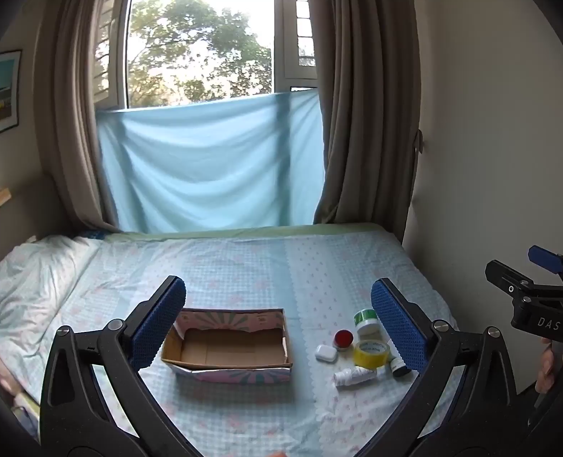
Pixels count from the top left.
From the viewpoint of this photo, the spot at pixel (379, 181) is 0.98 meters away.
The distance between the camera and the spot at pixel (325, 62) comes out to 0.76 meters.
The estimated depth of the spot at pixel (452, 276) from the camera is 0.67 meters.
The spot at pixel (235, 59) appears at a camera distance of 0.88 meters.
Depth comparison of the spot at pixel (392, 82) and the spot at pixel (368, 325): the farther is the spot at pixel (392, 82).
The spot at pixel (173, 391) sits 0.39 meters from the camera.
